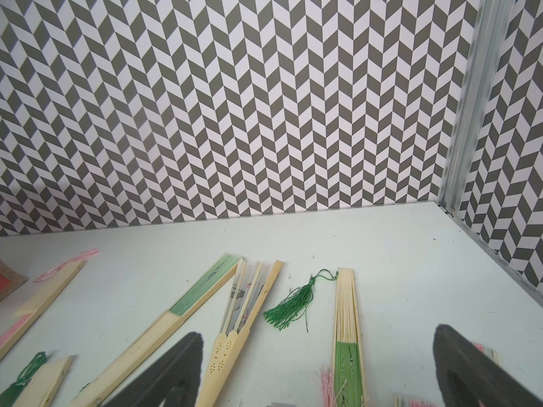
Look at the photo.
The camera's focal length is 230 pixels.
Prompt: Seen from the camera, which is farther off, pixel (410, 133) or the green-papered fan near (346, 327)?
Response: Pixel (410, 133).

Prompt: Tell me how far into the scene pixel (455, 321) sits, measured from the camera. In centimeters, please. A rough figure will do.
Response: 24cm.

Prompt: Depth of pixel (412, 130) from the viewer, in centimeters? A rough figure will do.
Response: 42cm.

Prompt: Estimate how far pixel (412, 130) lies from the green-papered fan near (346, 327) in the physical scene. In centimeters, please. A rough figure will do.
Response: 36cm.

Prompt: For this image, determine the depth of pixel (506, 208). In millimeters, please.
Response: 335mm.

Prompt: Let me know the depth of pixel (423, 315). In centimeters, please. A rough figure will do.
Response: 25cm.

